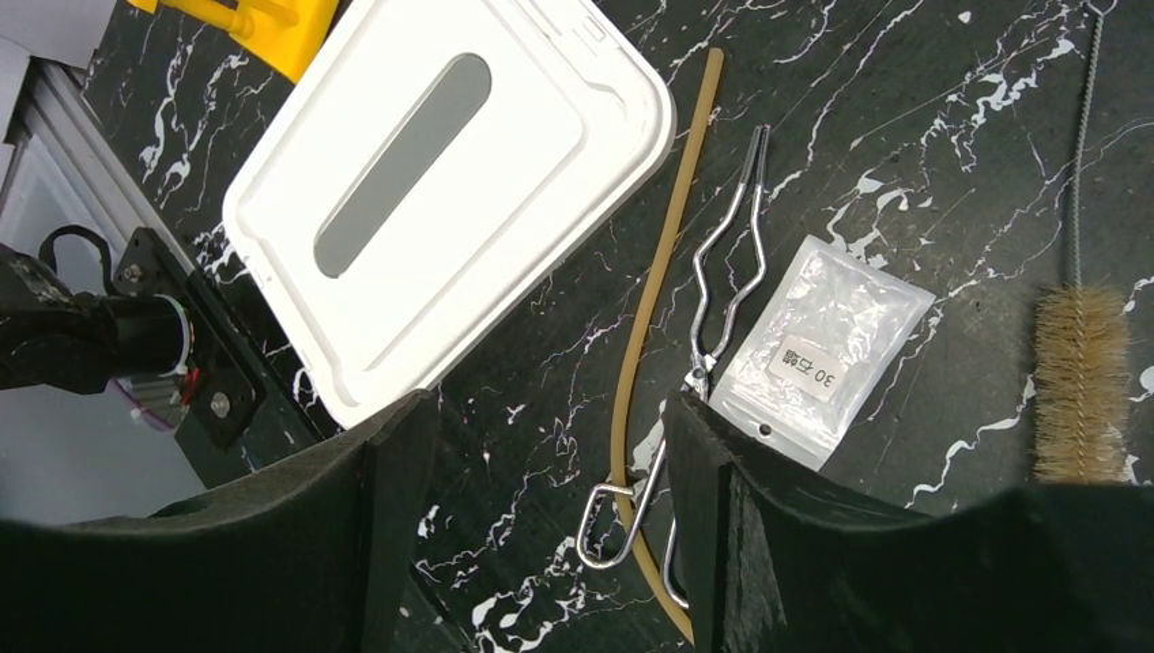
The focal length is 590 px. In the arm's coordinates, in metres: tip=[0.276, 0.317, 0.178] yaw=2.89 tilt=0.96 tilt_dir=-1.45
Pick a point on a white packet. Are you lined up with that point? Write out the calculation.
White packet: pixel (843, 312)
Spot straight below the gripper: (702, 365)
Offset right in the image ≈ 0.063 m
Offset up in the image ≈ 0.025 m
Image right, in the arm's axes = (cos(yaw), sin(yaw)) = (cos(2.89), sin(2.89)) = (-0.969, 0.249)
Image up, in the arm's axes = (-sin(yaw), cos(yaw)) = (-0.249, -0.969)
Move = offset right × image right + offset up × image up = 0.063 × (-0.969, 0.249) + 0.025 × (-0.249, -0.969) = (-0.067, -0.009) m
Goal = tip + move = (0.276, 0.317) + (-0.067, -0.009) = (0.209, 0.308) m
Length of the move = √((-0.067)² + (-0.009)²) = 0.068 m
Lined up (within 0.02 m)? 0.068 ≥ 0.02, so no
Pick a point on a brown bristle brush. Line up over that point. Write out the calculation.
Brown bristle brush: pixel (1083, 370)
Spot straight below the gripper: (702, 365)
Offset right in the image ≈ 0.145 m
Offset up in the image ≈ 0.003 m
Image right, in the arm's axes = (cos(yaw), sin(yaw)) = (cos(2.89), sin(2.89)) = (-0.969, 0.249)
Image up, in the arm's axes = (-sin(yaw), cos(yaw)) = (-0.249, -0.969)
Move = offset right × image right + offset up × image up = 0.145 × (-0.969, 0.249) + 0.003 × (-0.249, -0.969) = (-0.141, 0.033) m
Goal = tip + move = (0.276, 0.317) + (-0.141, 0.033) = (0.135, 0.350) m
Length of the move = √((-0.141)² + 0.033²) = 0.145 m
Already lined up (within 0.02 m)? 0.145 ≥ 0.02, so no
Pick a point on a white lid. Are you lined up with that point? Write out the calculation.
White lid: pixel (395, 255)
Spot straight below the gripper: (702, 365)
Offset right in the image ≈ -0.185 m
Offset up in the image ≈ 0.063 m
Image right, in the arm's axes = (cos(yaw), sin(yaw)) = (cos(2.89), sin(2.89)) = (-0.969, 0.249)
Image up, in the arm's axes = (-sin(yaw), cos(yaw)) = (-0.249, -0.969)
Move = offset right × image right + offset up × image up = -0.185 × (-0.969, 0.249) + 0.063 × (-0.249, -0.969) = (0.164, -0.107) m
Goal = tip + move = (0.276, 0.317) + (0.164, -0.107) = (0.440, 0.210) m
Length of the move = √(0.164² + (-0.107)²) = 0.196 m
Lined up (within 0.02 m)? 0.196 ≥ 0.02, so no
